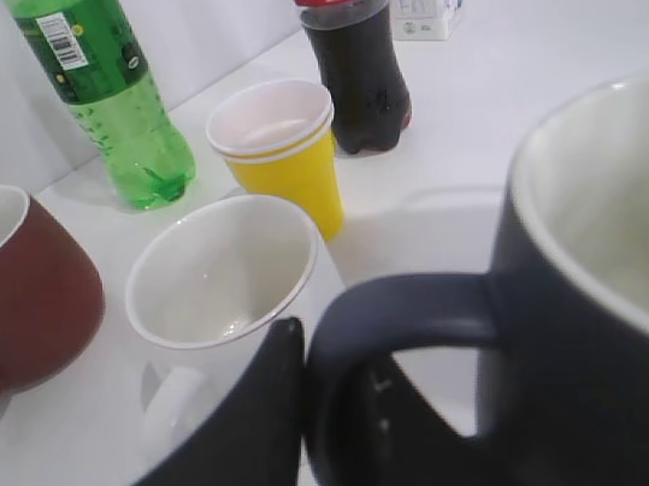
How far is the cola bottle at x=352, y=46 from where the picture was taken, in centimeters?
35.6cm
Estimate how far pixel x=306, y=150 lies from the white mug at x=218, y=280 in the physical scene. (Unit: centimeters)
8.3cm
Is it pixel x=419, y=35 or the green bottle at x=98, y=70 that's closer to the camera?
the green bottle at x=98, y=70
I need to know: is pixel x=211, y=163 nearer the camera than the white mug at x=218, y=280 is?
no
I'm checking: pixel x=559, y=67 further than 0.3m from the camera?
yes
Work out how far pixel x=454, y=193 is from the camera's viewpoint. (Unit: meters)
0.362m
